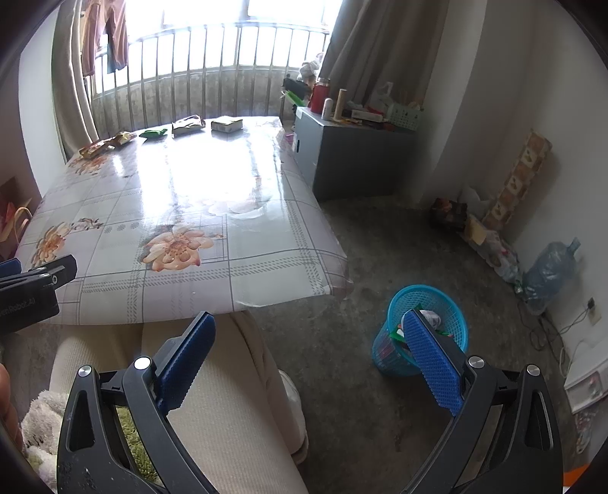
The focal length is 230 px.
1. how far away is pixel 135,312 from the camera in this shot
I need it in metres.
0.187 m.
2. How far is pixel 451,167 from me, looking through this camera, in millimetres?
1107 mm.
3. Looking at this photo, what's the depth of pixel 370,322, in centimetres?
73.6 cm.
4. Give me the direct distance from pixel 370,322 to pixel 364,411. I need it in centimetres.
29.7 cm.
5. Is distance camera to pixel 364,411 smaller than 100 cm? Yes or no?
Yes.
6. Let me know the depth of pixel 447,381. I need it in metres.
0.063 m.
